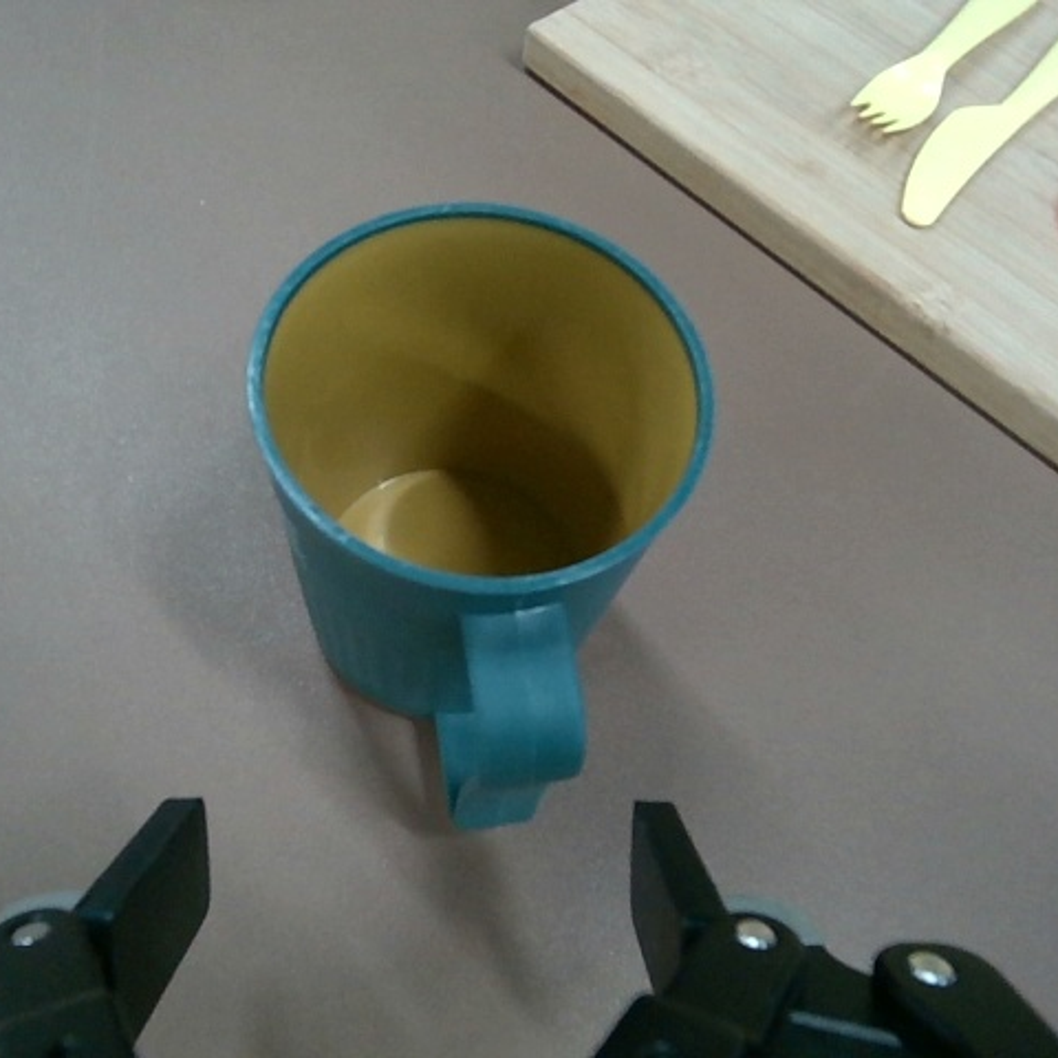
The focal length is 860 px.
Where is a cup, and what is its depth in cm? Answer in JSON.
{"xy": [481, 406], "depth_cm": 21.8}
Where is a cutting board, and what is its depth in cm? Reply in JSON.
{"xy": [726, 93], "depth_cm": 32.1}
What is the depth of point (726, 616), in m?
0.24
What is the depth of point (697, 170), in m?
0.31
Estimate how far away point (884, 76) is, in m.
0.32
